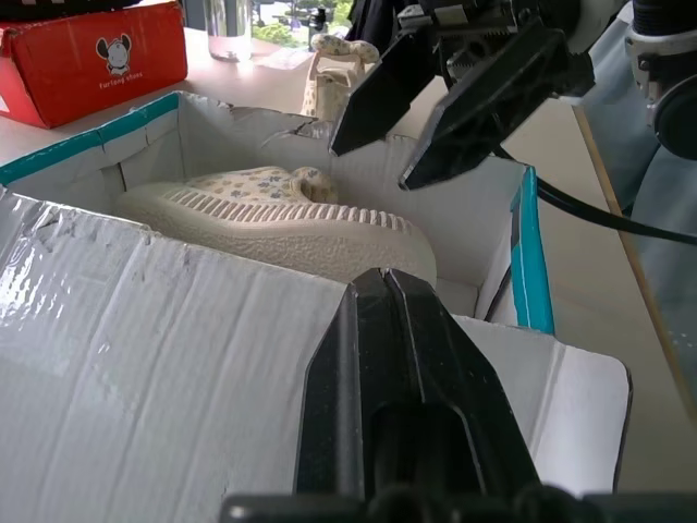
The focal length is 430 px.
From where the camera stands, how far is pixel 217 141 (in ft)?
0.841

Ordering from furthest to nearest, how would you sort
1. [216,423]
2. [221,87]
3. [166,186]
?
1. [221,87]
2. [166,186]
3. [216,423]

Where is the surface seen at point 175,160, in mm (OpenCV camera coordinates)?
(-103, -62, 259)

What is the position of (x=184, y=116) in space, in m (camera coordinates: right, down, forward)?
(-0.096, -0.088, 0.255)

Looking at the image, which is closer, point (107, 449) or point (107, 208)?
point (107, 449)

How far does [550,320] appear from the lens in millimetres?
132

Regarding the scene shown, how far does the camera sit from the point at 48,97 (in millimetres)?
383

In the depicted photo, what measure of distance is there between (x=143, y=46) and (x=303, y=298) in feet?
1.517

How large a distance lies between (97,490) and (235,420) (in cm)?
4.0

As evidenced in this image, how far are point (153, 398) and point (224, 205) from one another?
11.1 centimetres

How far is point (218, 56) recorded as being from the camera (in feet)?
2.021

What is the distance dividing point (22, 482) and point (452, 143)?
15.6 centimetres

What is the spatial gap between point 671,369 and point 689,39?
179 millimetres

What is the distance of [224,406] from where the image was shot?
4.46 inches

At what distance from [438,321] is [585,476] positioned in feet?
0.210

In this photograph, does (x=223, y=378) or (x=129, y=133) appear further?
(x=129, y=133)

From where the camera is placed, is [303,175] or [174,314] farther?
[303,175]

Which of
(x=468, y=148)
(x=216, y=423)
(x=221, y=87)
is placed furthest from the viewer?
(x=221, y=87)

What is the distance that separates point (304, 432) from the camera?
0.061 meters

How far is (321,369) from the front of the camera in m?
0.069

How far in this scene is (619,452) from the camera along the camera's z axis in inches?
3.91

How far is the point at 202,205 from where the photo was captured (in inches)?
8.14

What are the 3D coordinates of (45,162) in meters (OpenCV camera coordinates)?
(-0.130, -0.044, 0.184)
